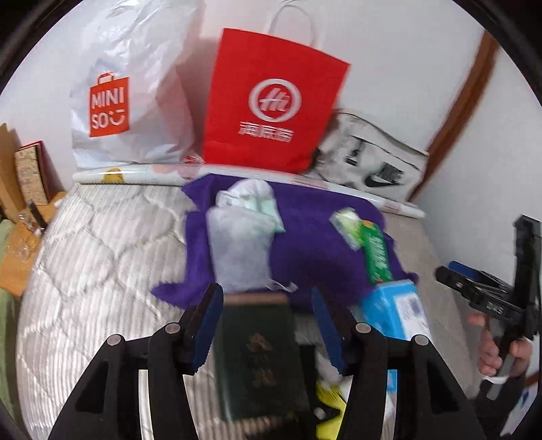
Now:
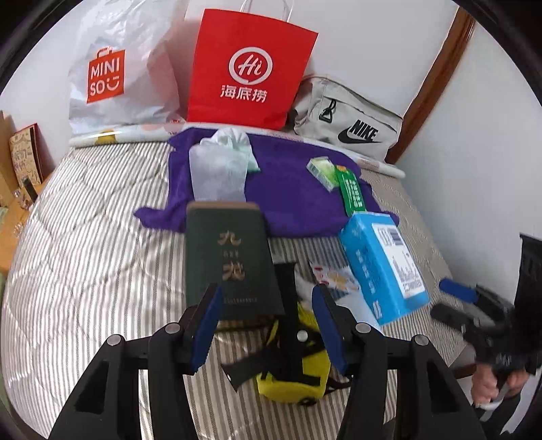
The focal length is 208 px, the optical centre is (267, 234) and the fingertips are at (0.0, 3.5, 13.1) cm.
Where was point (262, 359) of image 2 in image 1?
[282, 433]
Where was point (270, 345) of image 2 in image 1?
[289, 423]
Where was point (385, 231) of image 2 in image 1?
[406, 303]
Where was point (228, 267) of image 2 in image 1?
[259, 373]
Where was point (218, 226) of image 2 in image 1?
[245, 322]
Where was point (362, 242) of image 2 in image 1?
[384, 317]
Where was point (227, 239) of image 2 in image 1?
[256, 343]
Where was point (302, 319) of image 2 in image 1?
[321, 398]
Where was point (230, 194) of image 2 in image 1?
[254, 265]
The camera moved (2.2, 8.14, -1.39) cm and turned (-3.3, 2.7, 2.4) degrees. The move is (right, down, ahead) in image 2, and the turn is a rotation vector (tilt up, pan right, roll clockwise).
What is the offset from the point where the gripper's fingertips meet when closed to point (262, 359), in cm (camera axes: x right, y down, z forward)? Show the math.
Match in image 1: (282, 433)
Lens distortion: too large to triangulate
Estimated depth: about 17.1 cm
Right of the camera: about -0.5 cm
Down from the camera: about 11.8 cm
From the fingertips = (right, down, depth) - fingertips = (-0.5, 11.8, 17.1) - (0.0, 3.5, 13.1) = (-0.5, 8.3, 4.0) cm
Would the fingertips close on that exact spot? no
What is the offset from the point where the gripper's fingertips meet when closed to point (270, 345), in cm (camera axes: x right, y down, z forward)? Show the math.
Match in image 1: (289, 423)
Lens distortion: too large to triangulate
Estimated depth: about 18.2 cm
Right of the camera: about 0.3 cm
Down from the camera: about 10.8 cm
From the fingertips = (right, down, depth) - fingertips = (0.3, 10.8, 18.2) - (0.0, 3.5, 13.1) = (0.3, 7.3, 5.1) cm
Would the fingertips close on that exact spot? no
